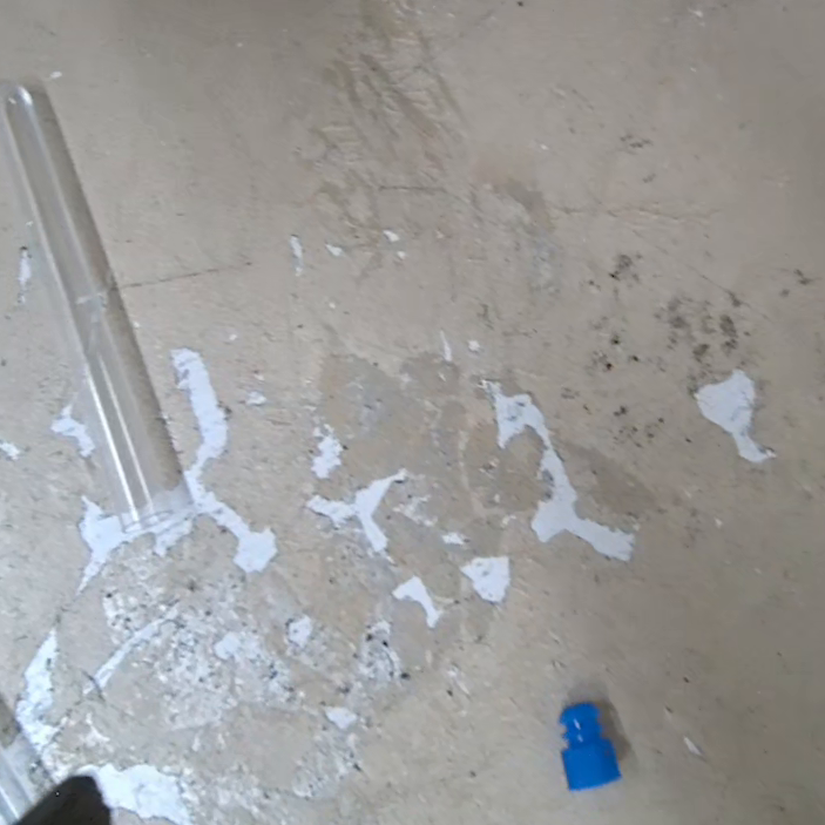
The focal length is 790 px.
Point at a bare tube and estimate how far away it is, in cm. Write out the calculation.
Location: (142, 480)
Opposite edges: (18, 84), (153, 527)
Size in the image = √((153 - 18)² + (527 - 84)²) = 463 px
Real size ≈ 15.2 cm
Depth = focal length · real size / size in the image = 790 · 15.2 / 463 = 25.9 cm
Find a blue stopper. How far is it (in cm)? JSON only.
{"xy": [588, 759], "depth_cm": 22.6}
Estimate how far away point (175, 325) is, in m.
0.26
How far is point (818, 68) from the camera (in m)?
0.30
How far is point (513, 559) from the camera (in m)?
0.25
